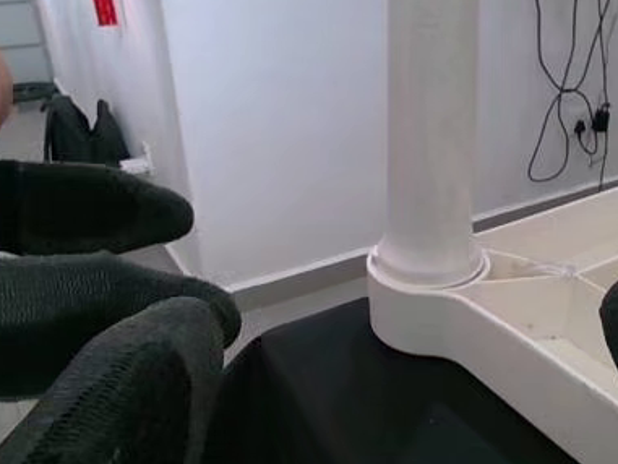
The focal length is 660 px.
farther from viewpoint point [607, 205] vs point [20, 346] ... point [607, 205]
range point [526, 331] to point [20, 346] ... 20.4 cm
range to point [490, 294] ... 26.6 cm
